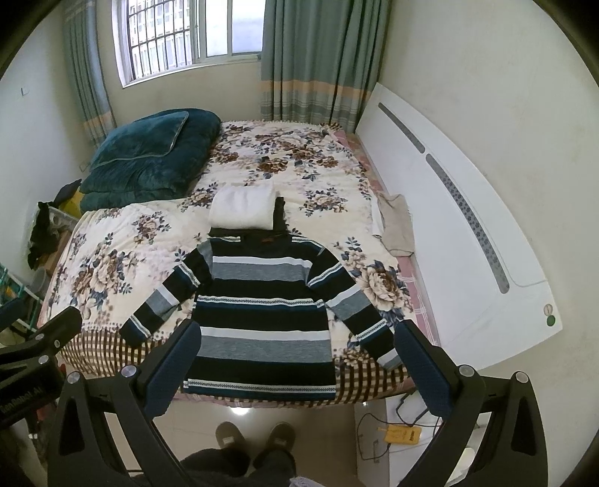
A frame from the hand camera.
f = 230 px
Give me the range from the camera to the flowered bed at column 112, row 255. In m, please.
=> 0.761 m
What distance separates the flowered bed at column 112, row 255 from the folded teal quilt at column 150, row 157 (m)?
=> 0.524 m
What's the straight distance from the striped sweater at column 262, row 318 over to the spot at pixel column 378, row 116 (m)?
=> 1.392 m
Does the camera see the folded teal quilt at column 150, row 157 at a greater distance than the striped sweater at column 262, row 318? True or false?
=> true
I need to know: is the spot at pixel column 378, row 116 nearer the camera than the folded white garment at column 243, row 206 is? True or false?
=> false
For my depth test, please say which of the spot at pixel column 338, row 127 and the beige cloth at column 397, row 225 is the farther object.
=> the spot at pixel column 338, row 127
